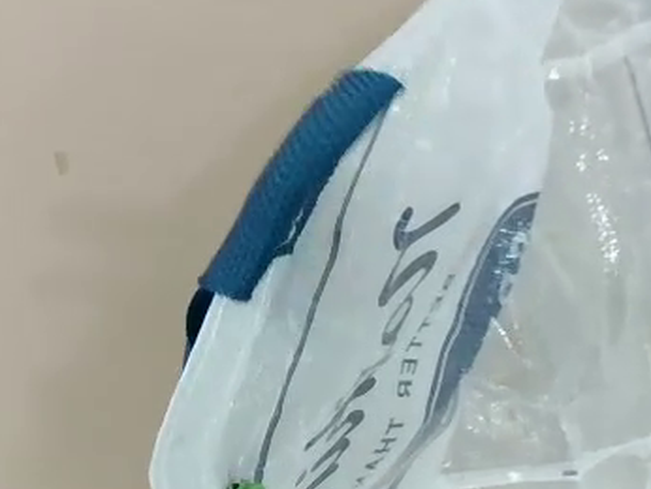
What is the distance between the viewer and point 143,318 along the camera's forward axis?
0.363m

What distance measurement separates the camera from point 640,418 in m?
0.318

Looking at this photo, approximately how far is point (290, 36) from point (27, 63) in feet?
0.491

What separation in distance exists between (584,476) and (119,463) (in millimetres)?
256

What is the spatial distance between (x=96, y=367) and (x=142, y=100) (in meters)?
0.151

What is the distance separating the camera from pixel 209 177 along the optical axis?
36.8cm

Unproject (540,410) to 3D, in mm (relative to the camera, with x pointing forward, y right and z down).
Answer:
(333, 112, 82)

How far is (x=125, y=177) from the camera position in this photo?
1.185ft

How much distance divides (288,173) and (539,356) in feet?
0.837

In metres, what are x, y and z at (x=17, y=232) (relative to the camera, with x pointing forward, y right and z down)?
(0.352, -0.169, -0.009)

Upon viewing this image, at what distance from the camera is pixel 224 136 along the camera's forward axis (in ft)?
1.212

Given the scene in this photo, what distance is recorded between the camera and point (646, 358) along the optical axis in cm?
31.5

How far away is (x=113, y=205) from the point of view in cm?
36.0

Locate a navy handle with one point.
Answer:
(292,192)

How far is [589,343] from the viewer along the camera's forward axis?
1.068ft
